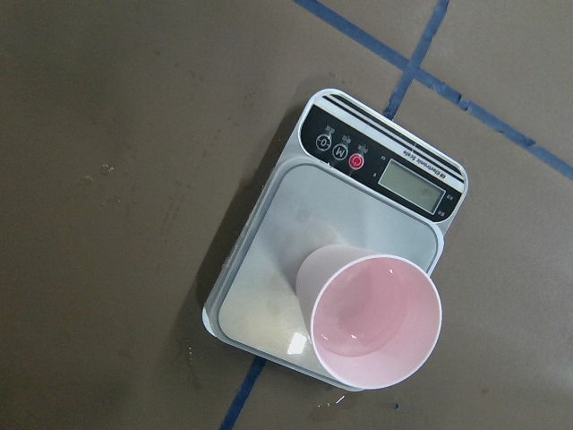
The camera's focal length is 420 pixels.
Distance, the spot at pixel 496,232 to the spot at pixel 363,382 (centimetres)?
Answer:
21.3
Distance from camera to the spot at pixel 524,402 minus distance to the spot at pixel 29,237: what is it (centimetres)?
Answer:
10.4
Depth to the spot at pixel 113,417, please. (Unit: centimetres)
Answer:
34.4
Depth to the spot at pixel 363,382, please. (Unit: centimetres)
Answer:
26.5
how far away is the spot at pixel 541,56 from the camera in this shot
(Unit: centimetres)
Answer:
37.4
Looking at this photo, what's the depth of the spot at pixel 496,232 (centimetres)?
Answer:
38.9
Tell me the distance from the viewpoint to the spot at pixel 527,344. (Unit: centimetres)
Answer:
41.2
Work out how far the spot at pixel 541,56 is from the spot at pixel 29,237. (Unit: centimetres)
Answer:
45.9
